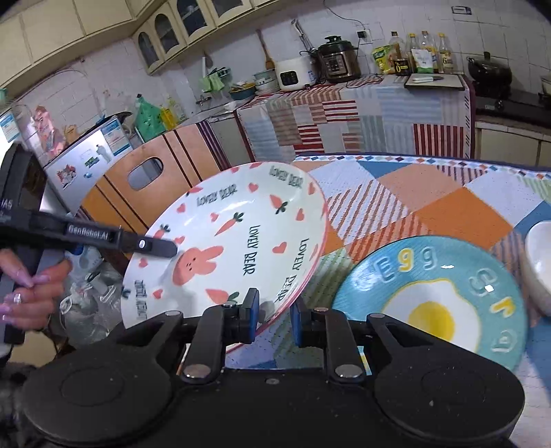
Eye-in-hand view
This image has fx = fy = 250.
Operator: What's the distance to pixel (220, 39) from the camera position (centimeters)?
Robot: 152.2
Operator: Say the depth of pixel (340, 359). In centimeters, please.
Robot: 6.2
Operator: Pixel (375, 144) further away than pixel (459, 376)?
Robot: Yes
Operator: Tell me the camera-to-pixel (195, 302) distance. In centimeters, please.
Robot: 18.7
